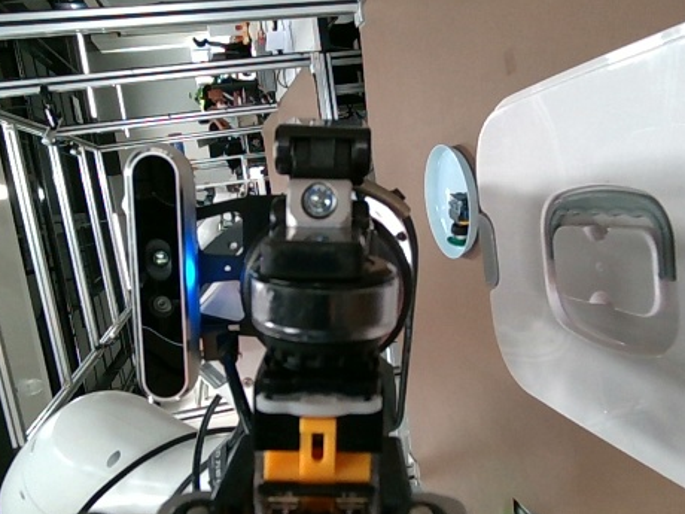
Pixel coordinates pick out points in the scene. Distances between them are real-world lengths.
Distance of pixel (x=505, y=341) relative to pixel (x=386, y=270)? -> 36.3 cm
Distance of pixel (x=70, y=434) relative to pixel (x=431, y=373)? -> 79.0 cm
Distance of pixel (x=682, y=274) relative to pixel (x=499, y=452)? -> 71.1 cm
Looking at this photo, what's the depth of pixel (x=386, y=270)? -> 14.6 cm
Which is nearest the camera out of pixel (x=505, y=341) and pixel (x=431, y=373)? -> pixel (x=505, y=341)
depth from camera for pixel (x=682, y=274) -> 27.6 cm
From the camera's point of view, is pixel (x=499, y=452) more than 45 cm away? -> yes
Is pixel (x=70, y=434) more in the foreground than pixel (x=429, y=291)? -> yes
